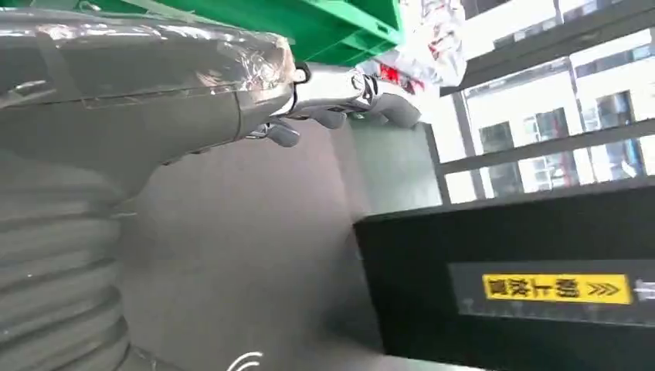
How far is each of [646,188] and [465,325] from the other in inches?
6.63

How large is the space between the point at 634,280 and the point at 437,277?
5.27 inches

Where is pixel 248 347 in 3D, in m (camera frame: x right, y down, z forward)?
(-0.053, 0.109, 0.229)

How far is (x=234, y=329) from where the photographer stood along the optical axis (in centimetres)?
22.2

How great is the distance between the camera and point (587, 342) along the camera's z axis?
240mm

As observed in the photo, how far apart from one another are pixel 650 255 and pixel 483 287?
108 millimetres

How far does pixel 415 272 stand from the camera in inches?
12.45

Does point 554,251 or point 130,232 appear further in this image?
point 554,251

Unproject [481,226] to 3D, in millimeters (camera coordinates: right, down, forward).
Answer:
(127, 31, 272)

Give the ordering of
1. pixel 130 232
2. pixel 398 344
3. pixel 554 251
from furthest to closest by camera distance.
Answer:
pixel 398 344 > pixel 554 251 > pixel 130 232

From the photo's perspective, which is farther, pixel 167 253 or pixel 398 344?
pixel 398 344

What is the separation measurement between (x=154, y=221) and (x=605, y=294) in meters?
0.298

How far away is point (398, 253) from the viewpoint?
1.064 ft

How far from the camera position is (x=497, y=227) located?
0.869ft

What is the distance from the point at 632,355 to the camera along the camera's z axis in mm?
226

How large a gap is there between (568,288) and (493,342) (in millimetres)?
78

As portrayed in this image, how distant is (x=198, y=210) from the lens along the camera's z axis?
0.702ft

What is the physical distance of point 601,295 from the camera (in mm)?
231

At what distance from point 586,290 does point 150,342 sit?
0.285 m

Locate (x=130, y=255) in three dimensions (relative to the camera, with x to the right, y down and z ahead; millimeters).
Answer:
(-103, 36, 176)

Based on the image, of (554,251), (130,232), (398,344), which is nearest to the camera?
(130,232)

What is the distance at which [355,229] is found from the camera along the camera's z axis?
0.356 m

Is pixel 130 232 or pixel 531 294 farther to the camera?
pixel 531 294
